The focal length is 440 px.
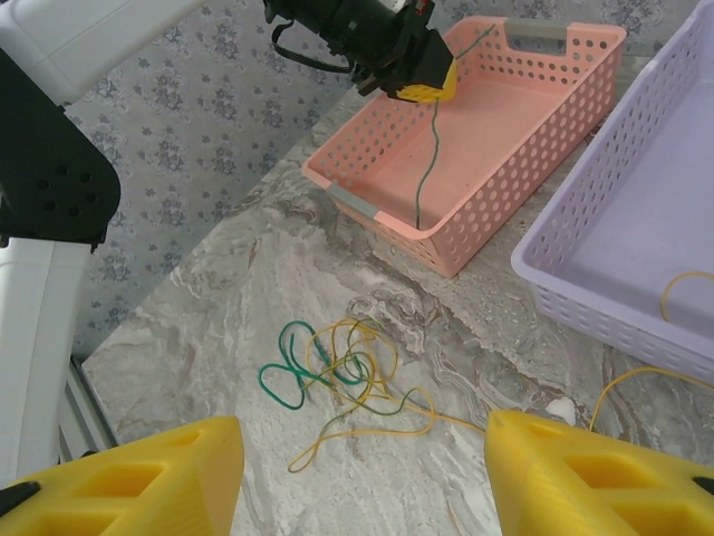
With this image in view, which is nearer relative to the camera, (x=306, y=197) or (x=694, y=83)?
(x=694, y=83)

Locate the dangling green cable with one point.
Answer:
(435,137)

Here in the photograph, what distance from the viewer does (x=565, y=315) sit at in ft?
1.106

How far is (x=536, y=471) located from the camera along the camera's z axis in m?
0.069

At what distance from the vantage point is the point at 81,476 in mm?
67

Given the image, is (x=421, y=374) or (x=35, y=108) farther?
(x=421, y=374)

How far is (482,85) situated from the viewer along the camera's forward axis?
578 millimetres

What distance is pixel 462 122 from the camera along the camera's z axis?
1.814ft

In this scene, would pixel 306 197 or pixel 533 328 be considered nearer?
pixel 533 328

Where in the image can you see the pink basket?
(385, 212)

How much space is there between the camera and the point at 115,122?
573mm

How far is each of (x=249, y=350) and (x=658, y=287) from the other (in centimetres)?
39.2

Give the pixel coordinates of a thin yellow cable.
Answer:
(673, 281)

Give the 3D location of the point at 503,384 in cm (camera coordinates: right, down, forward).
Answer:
(11.7, 9.3, 34.9)

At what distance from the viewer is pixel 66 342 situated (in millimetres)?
308

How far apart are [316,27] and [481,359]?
0.329m

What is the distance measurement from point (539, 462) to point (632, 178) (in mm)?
421

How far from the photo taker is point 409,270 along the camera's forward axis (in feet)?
1.494

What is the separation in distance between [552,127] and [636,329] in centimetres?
21.1

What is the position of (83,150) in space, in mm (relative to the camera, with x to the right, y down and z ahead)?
(-171, -73, 268)
